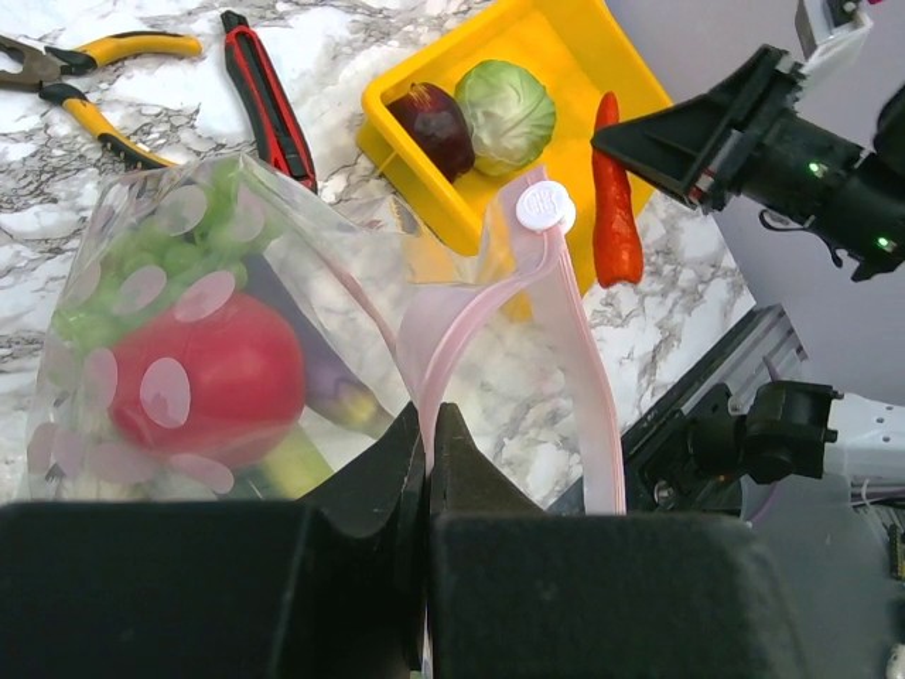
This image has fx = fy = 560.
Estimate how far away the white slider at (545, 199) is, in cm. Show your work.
Real span ≈ 1.4 cm
Endpoints: (544, 230), (546, 180)
Span in the image = √((546 − 544)² + (230 − 180)²) = 50 px
Depth = focal length × real span ÷ span in the image = 560 × 1.4 ÷ 50 = 15.7 cm
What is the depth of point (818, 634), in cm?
67.2
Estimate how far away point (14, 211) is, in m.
0.331
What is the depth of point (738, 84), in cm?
35.2
